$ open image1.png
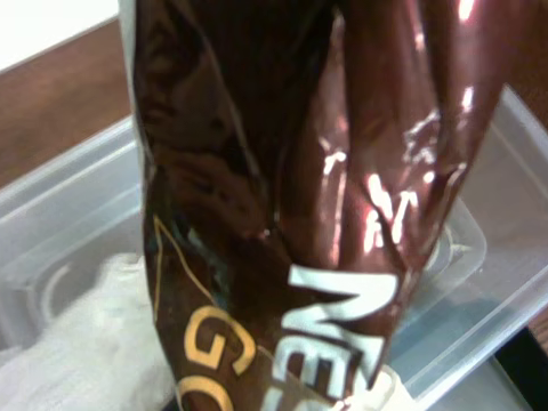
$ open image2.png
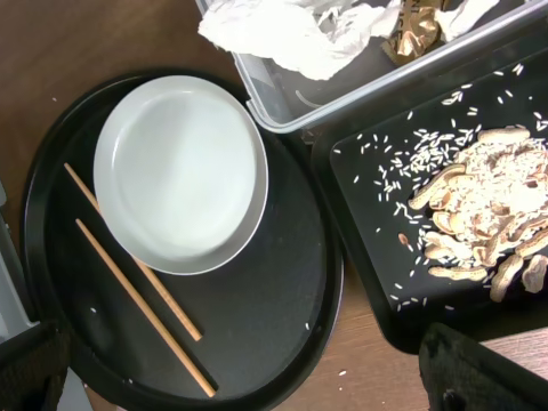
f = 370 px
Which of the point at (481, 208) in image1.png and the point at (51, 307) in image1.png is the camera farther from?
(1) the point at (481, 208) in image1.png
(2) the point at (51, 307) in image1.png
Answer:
(1) the point at (481, 208) in image1.png
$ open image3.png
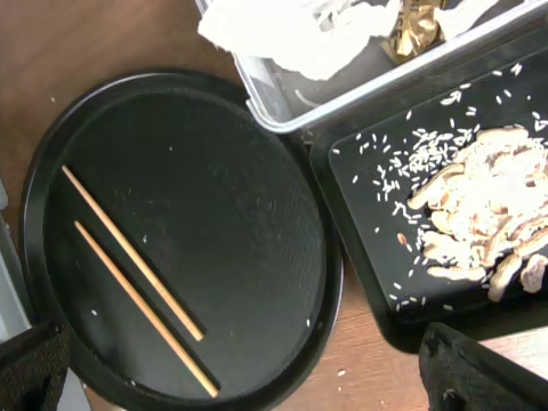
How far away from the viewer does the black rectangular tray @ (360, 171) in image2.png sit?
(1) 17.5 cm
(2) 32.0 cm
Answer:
(2) 32.0 cm
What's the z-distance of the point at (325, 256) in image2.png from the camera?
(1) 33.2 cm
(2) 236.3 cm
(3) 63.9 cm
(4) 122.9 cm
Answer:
(1) 33.2 cm
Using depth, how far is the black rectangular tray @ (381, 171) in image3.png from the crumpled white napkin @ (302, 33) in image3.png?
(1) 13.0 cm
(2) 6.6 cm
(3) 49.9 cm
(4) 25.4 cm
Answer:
(1) 13.0 cm
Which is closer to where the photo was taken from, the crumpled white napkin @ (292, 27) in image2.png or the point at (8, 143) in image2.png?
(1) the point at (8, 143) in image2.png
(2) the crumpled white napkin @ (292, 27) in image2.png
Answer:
(2) the crumpled white napkin @ (292, 27) in image2.png
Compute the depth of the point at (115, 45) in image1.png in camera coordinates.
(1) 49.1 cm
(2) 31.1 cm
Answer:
(2) 31.1 cm
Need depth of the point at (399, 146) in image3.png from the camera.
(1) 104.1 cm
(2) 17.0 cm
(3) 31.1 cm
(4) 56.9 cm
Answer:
(3) 31.1 cm
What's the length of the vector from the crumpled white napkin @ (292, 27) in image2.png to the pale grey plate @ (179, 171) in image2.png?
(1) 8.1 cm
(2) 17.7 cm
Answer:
(2) 17.7 cm
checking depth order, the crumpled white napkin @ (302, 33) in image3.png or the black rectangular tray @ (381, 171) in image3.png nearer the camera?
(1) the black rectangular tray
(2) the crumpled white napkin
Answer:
(2) the crumpled white napkin
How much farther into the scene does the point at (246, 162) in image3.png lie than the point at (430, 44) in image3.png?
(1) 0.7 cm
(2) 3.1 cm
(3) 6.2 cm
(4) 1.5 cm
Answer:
(3) 6.2 cm
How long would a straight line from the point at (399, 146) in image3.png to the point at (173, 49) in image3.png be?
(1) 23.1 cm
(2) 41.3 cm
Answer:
(1) 23.1 cm
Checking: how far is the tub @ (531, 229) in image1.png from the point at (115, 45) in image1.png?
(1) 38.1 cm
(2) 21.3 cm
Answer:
(1) 38.1 cm
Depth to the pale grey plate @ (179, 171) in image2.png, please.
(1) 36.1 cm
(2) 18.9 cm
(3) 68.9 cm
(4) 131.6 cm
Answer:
(1) 36.1 cm
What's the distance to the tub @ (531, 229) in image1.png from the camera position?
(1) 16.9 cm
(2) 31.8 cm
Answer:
(2) 31.8 cm
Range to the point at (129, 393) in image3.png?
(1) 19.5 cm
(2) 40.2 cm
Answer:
(2) 40.2 cm
